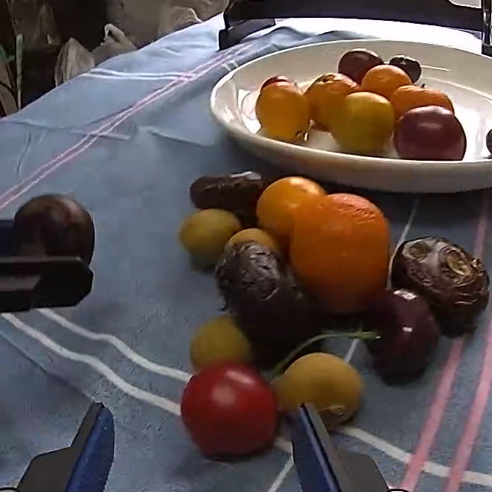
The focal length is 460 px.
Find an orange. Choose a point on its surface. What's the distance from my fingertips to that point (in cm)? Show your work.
Where the fingertips would meet: pixel (208, 424), depth ≈ 12.9 cm
Orange: pixel (340, 243), depth ≈ 15.5 cm
Forward = object depth − fingertip depth = 15.5 − 12.9 = 2.6 cm
Right of the fingertips ≈ 4.6 cm
Down from the fingertips ≈ -5.6 cm
Distance = √(forward² + right² + down²) = √(2.6² + 4.6² + (-5.6)²) = 7.7 cm
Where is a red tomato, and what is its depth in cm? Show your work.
Position in the image: (228, 404)
Opposite edges: (181, 410), (276, 410)
Size in pixels = 276 − 181 = 95 px
Actual size ≈ 2.9 cm
Distance from the camera = focal length × actual size / size in pixels = 460 × 2.9 / 95 = 14.0 cm
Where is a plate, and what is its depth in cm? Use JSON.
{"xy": [484, 88], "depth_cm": 29.2}
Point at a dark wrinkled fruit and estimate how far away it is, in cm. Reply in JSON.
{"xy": [435, 266], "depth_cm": 15.7}
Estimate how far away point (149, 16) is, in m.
1.40
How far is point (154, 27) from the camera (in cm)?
139.6
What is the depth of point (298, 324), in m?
0.15
